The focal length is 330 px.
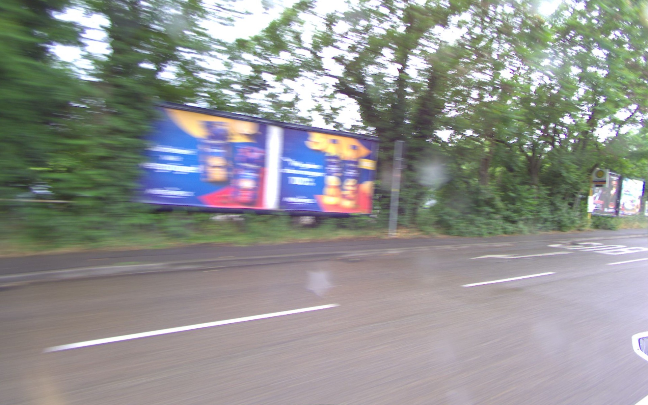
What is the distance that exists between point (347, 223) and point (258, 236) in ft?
11.5

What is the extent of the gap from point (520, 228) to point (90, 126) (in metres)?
16.5

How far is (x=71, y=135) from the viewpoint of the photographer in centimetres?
756

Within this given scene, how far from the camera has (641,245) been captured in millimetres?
13447

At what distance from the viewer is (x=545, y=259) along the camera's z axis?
9.37m

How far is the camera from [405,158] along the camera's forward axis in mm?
11961

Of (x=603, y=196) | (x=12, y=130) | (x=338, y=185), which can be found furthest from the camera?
(x=603, y=196)

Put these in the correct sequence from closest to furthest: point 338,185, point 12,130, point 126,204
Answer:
1. point 12,130
2. point 126,204
3. point 338,185

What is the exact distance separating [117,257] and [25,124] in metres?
3.56

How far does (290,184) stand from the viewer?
10764 millimetres

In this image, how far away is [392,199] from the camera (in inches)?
455

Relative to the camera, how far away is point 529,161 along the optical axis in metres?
16.8

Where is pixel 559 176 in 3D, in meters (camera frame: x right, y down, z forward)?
(11.67, -1.40, 16.67)

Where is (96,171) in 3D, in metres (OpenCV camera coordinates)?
(-5.29, -0.73, 7.63)

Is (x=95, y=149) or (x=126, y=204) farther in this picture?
(x=126, y=204)

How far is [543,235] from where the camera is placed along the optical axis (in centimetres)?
1469

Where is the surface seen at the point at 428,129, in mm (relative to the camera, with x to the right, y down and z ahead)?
(3836, -2719, 12446)

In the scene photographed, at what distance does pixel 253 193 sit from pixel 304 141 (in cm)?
234

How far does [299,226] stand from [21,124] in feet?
24.6

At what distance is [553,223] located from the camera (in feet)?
56.1

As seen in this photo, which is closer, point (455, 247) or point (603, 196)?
point (455, 247)

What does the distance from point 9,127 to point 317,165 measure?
760cm

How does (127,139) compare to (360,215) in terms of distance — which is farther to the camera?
(360,215)
